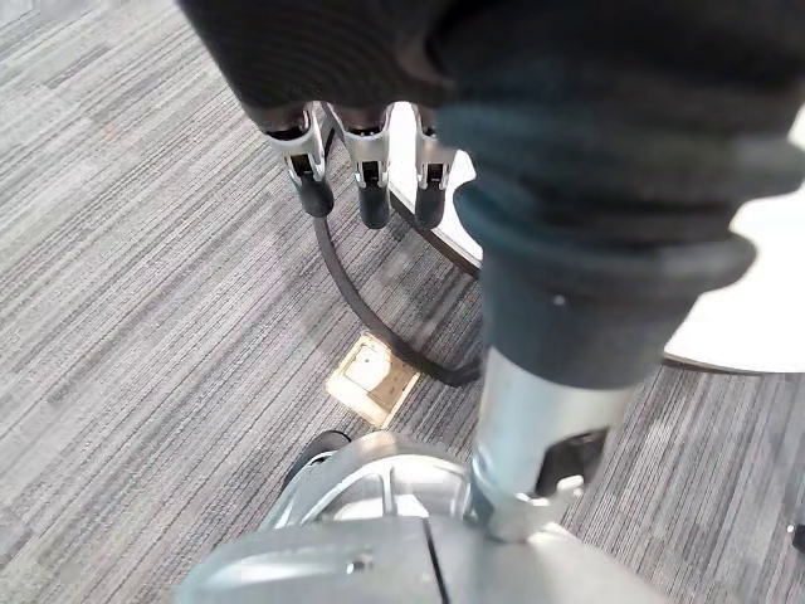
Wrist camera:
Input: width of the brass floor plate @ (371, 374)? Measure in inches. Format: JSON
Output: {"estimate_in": 4.5}
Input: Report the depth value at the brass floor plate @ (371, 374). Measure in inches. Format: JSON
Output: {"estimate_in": 23.8}
